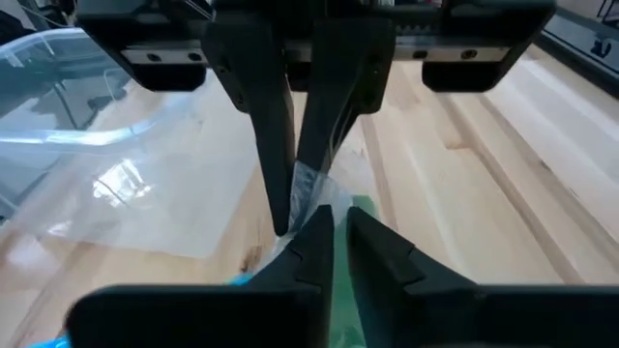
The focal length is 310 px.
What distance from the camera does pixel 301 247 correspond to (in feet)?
0.24

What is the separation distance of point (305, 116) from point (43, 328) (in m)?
0.29

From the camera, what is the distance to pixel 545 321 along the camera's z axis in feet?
0.12

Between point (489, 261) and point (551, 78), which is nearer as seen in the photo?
point (489, 261)

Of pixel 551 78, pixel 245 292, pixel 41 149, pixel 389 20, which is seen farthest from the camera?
pixel 551 78

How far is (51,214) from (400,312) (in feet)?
1.37

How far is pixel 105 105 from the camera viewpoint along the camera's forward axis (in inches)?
18.47

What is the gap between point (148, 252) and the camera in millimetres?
292

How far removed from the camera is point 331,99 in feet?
0.37

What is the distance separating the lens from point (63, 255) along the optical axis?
0.985 feet

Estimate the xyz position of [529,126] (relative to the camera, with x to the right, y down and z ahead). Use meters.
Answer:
(0.262, -0.055, 0.369)

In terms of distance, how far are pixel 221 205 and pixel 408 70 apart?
0.36 m

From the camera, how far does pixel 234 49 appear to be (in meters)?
0.11

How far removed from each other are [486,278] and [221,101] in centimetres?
41.8

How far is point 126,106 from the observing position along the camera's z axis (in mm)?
510

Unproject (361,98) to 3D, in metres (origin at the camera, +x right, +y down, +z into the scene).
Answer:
(0.024, -0.034, 0.141)

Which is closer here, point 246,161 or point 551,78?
point 246,161

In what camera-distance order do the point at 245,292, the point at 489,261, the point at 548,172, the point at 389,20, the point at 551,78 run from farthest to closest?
the point at 551,78, the point at 548,172, the point at 489,261, the point at 389,20, the point at 245,292

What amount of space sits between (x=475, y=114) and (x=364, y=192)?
197 millimetres

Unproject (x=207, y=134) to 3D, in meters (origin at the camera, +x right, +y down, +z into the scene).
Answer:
(-0.137, -0.051, 0.426)

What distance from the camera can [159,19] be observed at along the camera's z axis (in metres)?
0.13

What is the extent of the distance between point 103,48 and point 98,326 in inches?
5.55

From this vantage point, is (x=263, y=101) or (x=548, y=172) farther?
(x=548, y=172)
